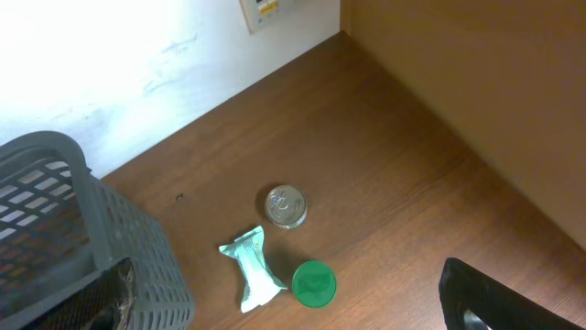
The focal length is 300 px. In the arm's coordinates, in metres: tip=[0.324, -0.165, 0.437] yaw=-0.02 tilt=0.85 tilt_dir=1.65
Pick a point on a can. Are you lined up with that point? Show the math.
Can: pixel (286, 202)
Going straight down, the gripper lands at: (319, 290)
Gap right in the image: about -0.057 m
Gap up in the image: about 0.150 m
Image right, in the arm's axes = (cos(yaw), sin(yaw)) = (cos(-0.02), sin(-0.02)) = (1.000, -0.020)
Image up, in the arm's axes = (-sin(yaw), cos(yaw)) = (0.020, 1.000)
Move = gap right * image right + gap up * image up = -0.057 * (1.000, -0.020) + 0.150 * (0.020, 1.000) = (-0.054, 0.151) m
New position = tip + move = (0.324, -0.165) + (-0.054, 0.151) = (0.270, -0.014) m
Length of the move = sqrt((-0.054)^2 + 0.151^2) = 0.160 m
Lined up (within 0.02 m)? 0.160 >= 0.02, so no
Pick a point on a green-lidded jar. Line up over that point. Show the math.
Green-lidded jar: pixel (314, 278)
Going straight down, the gripper lands at: (319, 290)
Gap right in the image: about -0.006 m
Gap up in the image: about 0.018 m
Image right, in the arm's axes = (cos(yaw), sin(yaw)) = (cos(-0.02), sin(-0.02)) = (1.000, -0.020)
Image up, in the arm's axes = (-sin(yaw), cos(yaw)) = (0.020, 1.000)
Move = gap right * image right + gap up * image up = -0.006 * (1.000, -0.020) + 0.018 * (0.020, 1.000) = (-0.006, 0.018) m
New position = tip + move = (0.324, -0.165) + (-0.006, 0.018) = (0.318, -0.147) m
Length of the move = sqrt((-0.006)^2 + 0.018^2) = 0.019 m
Lined up to begin with (within 0.02 m)? 0.019 < 0.02, so yes
